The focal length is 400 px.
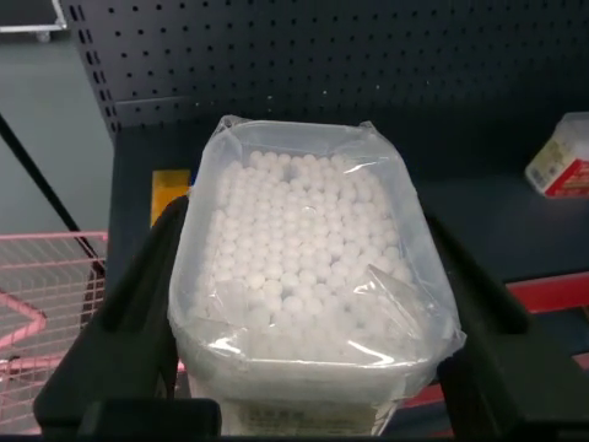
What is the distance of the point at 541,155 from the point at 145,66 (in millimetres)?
485

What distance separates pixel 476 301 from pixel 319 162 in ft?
0.192

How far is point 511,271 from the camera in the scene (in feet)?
1.431

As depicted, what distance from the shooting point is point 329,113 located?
0.576 metres

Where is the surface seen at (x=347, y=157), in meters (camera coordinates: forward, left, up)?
(0.128, -0.017, 0.020)

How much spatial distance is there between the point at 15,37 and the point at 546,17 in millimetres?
2575

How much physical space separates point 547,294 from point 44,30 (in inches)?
101.39

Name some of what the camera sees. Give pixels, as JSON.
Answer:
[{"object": "cotton-swab tub", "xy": [295, 295]}]

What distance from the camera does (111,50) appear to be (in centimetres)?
44.8

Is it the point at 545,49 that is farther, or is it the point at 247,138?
the point at 545,49

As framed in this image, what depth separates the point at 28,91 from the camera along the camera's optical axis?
1965 millimetres

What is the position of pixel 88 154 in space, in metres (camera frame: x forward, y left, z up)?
(1.774, 0.927, 0.302)

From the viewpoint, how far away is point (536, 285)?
0.434m

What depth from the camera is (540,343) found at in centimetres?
8.7

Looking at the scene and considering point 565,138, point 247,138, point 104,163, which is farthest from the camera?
point 104,163

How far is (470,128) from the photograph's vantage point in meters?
0.585

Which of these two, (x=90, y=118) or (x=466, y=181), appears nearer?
(x=466, y=181)

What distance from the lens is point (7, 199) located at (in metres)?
1.598
